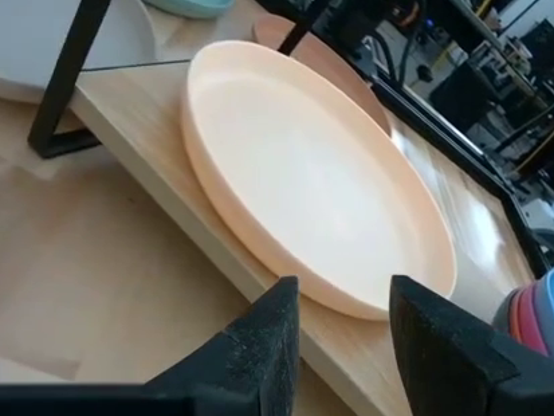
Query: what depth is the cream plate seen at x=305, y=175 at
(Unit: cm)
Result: About 24.0 cm
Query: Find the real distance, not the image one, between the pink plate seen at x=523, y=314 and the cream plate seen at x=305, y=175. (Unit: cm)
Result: About 13.4 cm
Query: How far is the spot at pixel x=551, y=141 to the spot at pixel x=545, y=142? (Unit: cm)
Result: About 5.9 cm
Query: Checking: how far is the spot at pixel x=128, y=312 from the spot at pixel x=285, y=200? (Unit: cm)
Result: About 8.4 cm
